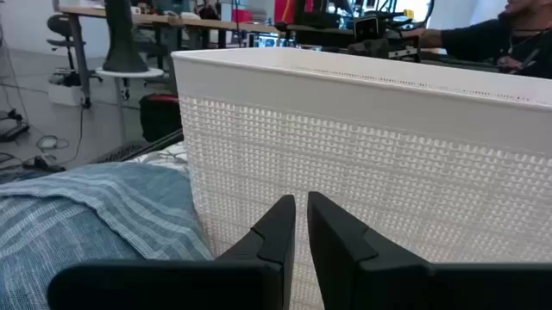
The TCP, moving up or down in the tool frame to center on the cloth at x=106, y=211, needs to go 4 cm down.
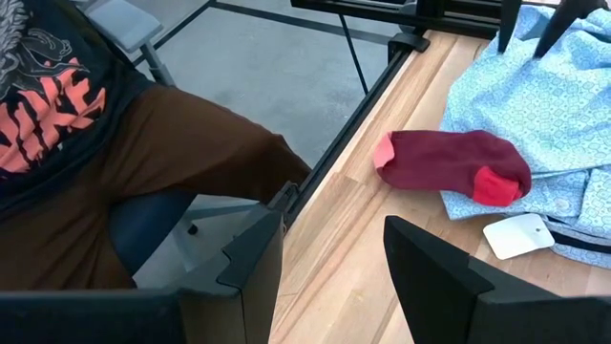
The TCP, moving up or down in the tool frame to center on the white tag, needs to go 10 cm down.
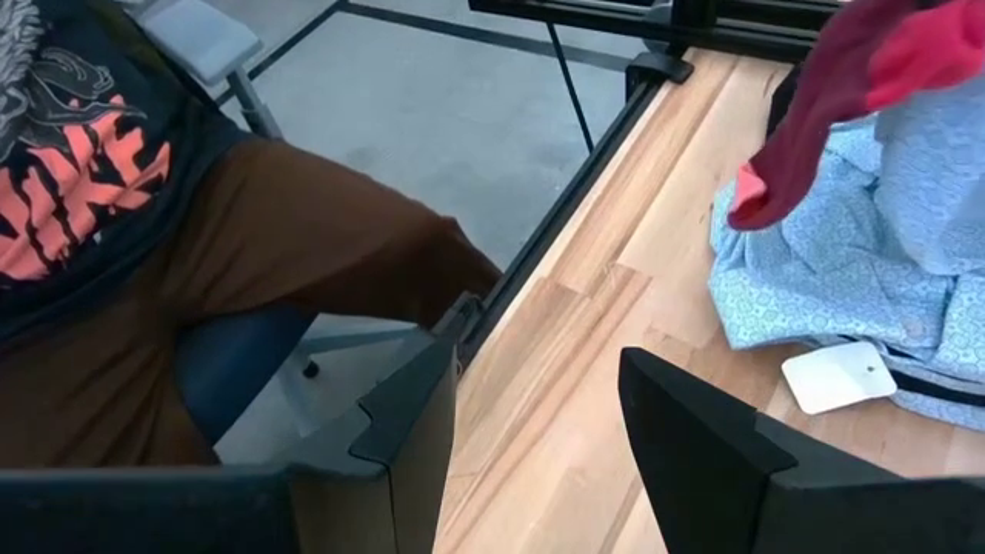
The TCP, moving up or down in the tool frame to center on the white tag, needs to go 10 cm down.
